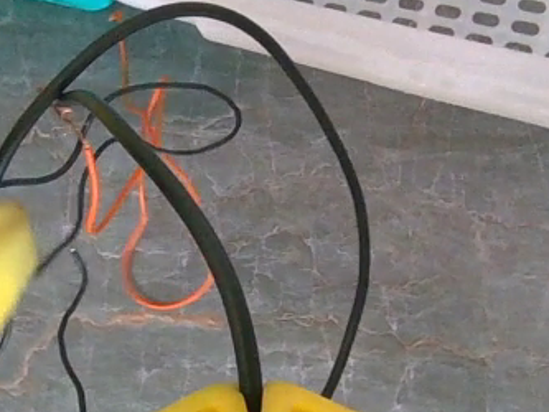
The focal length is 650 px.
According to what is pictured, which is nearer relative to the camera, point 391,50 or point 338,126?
point 391,50

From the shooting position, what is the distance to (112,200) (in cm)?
30.3

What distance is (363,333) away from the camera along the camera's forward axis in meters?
0.268

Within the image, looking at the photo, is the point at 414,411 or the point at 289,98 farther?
the point at 289,98

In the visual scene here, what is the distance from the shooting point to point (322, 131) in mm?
282

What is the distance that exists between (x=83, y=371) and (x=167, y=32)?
164mm

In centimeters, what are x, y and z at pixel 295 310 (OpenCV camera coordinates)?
(0.9, 4.4, 27.5)

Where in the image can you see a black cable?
(351, 180)

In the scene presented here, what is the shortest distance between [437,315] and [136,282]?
0.133 metres

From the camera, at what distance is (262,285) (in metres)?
0.280

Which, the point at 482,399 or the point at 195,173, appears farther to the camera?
the point at 195,173

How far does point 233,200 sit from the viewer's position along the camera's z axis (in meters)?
0.289

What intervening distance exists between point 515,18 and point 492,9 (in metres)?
0.010

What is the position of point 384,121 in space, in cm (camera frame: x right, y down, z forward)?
(4.7, -3.7, 27.6)

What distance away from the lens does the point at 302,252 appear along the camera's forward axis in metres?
0.278

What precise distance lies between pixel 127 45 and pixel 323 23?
0.163 metres

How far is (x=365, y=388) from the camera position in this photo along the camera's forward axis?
0.265m

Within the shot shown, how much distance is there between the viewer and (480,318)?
0.257 m
